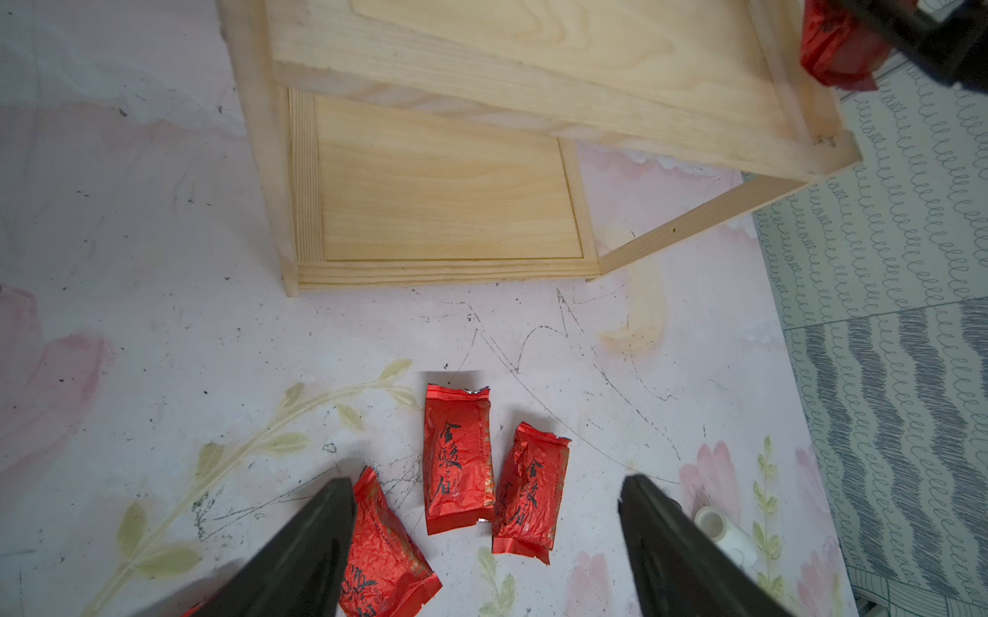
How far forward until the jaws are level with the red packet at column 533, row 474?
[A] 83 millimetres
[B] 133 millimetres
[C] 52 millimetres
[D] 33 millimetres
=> B
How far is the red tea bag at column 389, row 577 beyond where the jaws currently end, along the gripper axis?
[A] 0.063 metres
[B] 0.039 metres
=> A
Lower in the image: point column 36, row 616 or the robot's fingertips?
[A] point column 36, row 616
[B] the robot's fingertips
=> A
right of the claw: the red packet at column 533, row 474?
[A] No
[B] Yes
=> B
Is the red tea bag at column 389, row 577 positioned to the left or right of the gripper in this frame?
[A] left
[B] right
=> A
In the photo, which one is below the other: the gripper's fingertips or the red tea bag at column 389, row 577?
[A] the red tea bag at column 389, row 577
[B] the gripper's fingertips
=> A
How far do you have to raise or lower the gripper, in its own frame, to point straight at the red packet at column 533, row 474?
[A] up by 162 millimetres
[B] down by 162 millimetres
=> B
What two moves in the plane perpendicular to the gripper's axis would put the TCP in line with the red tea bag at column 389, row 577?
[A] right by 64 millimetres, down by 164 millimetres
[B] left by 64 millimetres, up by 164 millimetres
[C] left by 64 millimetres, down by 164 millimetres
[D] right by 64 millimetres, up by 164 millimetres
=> C
